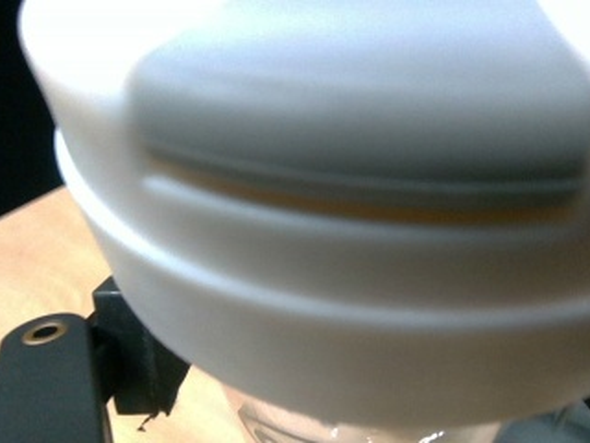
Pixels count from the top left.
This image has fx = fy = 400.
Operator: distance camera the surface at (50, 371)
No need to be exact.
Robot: about 6 centimetres
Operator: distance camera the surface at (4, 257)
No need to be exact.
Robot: about 38 centimetres
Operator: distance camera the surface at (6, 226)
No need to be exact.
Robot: about 43 centimetres
